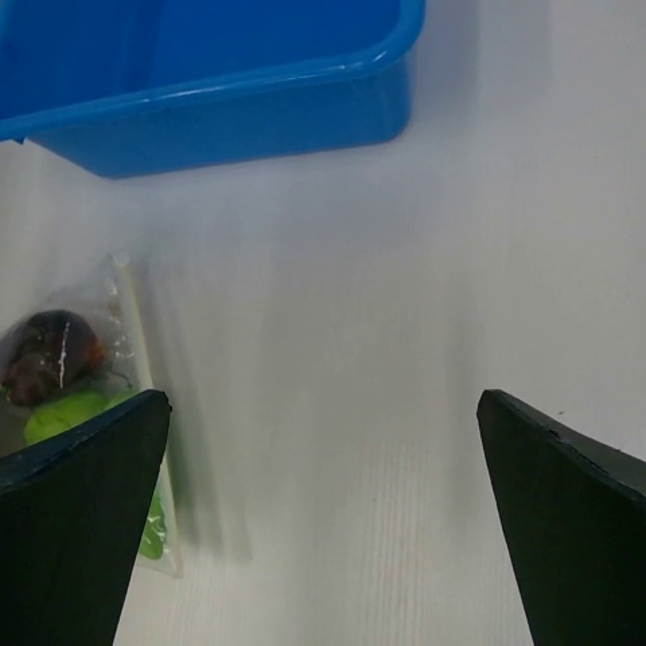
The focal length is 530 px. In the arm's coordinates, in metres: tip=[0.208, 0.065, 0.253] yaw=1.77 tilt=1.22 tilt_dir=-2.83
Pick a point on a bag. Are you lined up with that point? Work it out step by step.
Bag: pixel (127, 303)
Where the gripper would land if lowered vertically: (432, 465)
Offset right in the picture ≈ -0.274 m
Offset up in the picture ≈ 0.153 m
Picture right, in the arm's axes = (cos(yaw), sin(yaw)) = (cos(1.77), sin(1.77)) = (-0.198, 0.980)
Picture up, in the arm's axes = (-sin(yaw), cos(yaw)) = (-0.980, -0.198)
Move = offset right × picture right + offset up × picture up = -0.274 × (-0.198, 0.980) + 0.153 × (-0.980, -0.198) = (-0.096, -0.299) m
Target = tip + move = (0.208, 0.065) + (-0.096, -0.299) = (0.112, -0.234) m
Distance to move = √((-0.096)² + (-0.299)²) = 0.314 m
Lined up (within 0.02 m)? 0.314 ≥ 0.02, so no
